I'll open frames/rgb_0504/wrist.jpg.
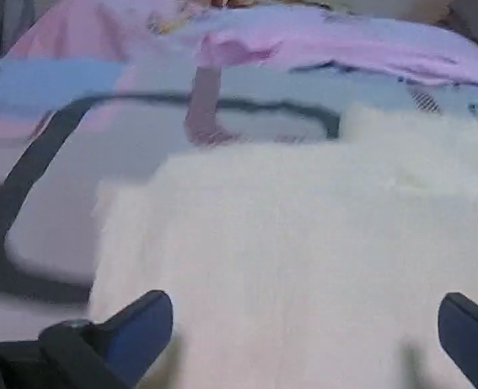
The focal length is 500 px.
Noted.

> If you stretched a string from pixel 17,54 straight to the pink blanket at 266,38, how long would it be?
0.587 metres
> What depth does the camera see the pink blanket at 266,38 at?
0.635 metres
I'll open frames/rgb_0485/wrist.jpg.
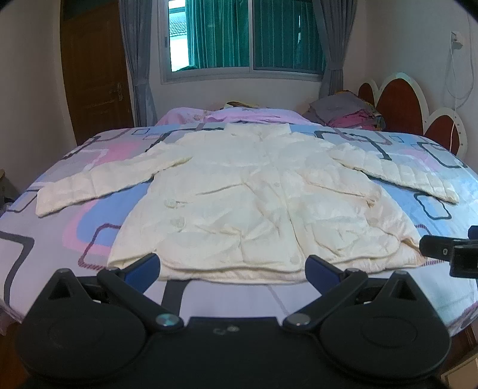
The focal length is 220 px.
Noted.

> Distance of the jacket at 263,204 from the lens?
0.363 metres
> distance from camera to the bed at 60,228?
0.339 metres
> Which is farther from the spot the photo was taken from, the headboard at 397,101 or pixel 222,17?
pixel 222,17
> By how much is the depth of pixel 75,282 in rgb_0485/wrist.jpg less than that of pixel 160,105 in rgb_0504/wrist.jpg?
0.352 metres
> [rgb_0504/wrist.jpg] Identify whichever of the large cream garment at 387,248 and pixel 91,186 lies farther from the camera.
pixel 91,186
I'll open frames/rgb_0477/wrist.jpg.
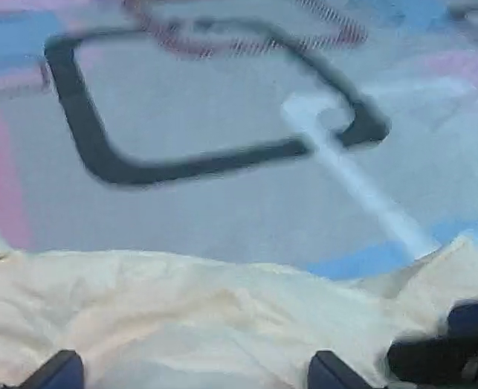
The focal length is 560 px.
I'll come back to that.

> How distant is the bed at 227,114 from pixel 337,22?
0.271 metres
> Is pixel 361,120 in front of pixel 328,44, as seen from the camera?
yep
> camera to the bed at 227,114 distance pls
0.401 metres
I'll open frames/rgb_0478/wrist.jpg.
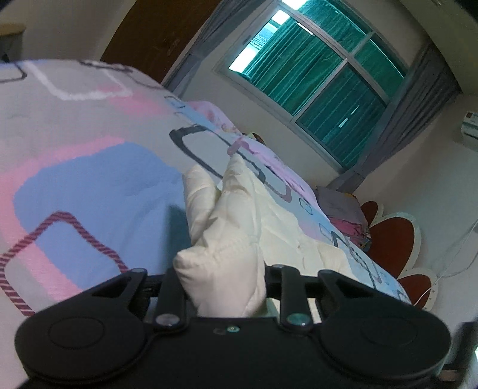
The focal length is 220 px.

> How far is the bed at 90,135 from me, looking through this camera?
0.255 metres
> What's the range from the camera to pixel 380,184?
1.924 metres
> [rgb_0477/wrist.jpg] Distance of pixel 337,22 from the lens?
0.601 metres
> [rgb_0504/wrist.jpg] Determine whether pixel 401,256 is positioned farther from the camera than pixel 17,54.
nope
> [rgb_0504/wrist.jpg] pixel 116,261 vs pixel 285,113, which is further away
pixel 285,113
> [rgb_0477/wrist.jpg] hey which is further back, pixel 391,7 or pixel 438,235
pixel 391,7
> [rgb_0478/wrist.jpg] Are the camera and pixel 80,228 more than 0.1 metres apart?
yep
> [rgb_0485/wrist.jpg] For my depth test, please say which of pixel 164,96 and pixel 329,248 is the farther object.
pixel 164,96
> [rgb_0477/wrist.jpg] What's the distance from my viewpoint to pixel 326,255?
0.295 metres
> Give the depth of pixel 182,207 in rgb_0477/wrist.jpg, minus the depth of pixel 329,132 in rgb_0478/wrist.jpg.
-1.571 metres
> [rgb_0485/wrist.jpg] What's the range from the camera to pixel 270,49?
1.711 metres
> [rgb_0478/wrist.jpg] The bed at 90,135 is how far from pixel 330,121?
2.023 metres
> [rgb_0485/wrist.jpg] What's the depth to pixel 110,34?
1.381 metres
